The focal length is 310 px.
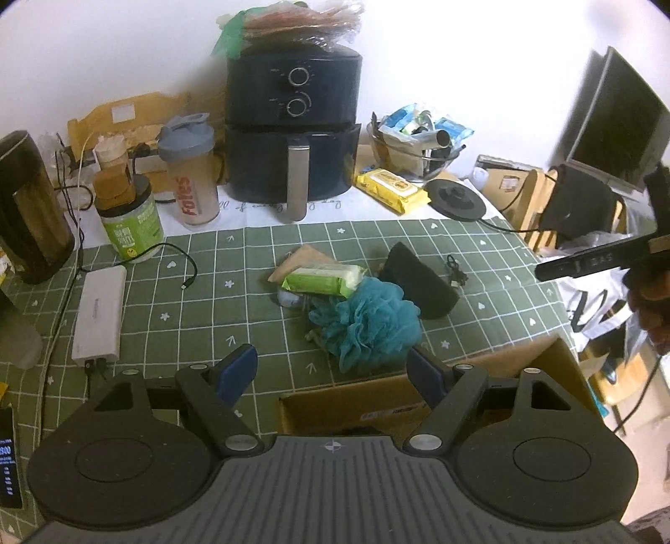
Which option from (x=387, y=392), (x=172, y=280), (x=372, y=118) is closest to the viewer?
(x=387, y=392)

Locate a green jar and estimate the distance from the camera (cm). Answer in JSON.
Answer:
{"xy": [127, 218], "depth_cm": 38.8}

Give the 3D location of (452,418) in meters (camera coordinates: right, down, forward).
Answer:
(0.030, 0.035, 0.068)

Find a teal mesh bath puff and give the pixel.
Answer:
[369, 319]

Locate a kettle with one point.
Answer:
(29, 209)

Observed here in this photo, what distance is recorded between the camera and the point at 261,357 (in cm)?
37.9

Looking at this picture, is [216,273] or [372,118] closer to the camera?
[216,273]

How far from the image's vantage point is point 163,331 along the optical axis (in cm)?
38.2

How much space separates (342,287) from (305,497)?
1.050 ft

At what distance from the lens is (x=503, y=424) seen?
6.1cm

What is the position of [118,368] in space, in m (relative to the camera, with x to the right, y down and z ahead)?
(-0.285, 0.120, 0.333)

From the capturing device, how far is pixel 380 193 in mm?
612

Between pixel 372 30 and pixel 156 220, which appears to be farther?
pixel 372 30

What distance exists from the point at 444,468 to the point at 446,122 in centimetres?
79.6

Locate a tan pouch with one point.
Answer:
(304, 260)

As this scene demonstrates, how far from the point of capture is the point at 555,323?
46.5cm

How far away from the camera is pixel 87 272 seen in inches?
16.65

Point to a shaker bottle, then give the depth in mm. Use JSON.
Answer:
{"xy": [191, 168], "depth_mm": 417}

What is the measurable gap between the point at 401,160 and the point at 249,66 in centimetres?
37.0

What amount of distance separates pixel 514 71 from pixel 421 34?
364mm

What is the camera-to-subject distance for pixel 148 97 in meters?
0.642

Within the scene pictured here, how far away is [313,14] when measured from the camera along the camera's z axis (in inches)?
13.07

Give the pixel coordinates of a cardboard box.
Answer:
(418,401)
